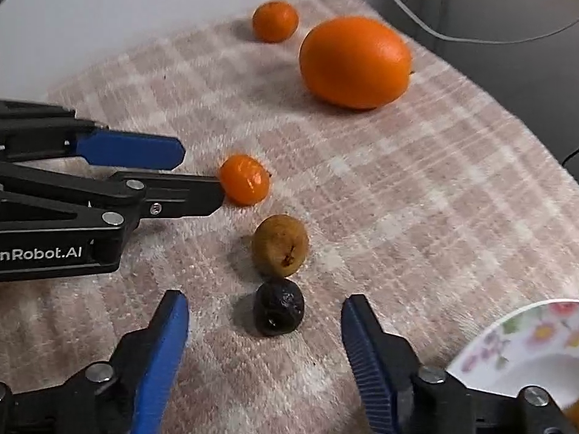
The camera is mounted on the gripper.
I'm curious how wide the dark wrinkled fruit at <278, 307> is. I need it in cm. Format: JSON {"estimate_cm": 2.2}
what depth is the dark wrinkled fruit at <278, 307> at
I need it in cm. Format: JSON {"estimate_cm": 15.4}
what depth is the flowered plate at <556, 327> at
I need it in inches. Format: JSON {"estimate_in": 5.0}
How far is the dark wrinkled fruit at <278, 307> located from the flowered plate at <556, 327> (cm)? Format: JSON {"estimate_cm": 13.4}
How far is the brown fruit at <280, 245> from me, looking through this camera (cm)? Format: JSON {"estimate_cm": 16.8}
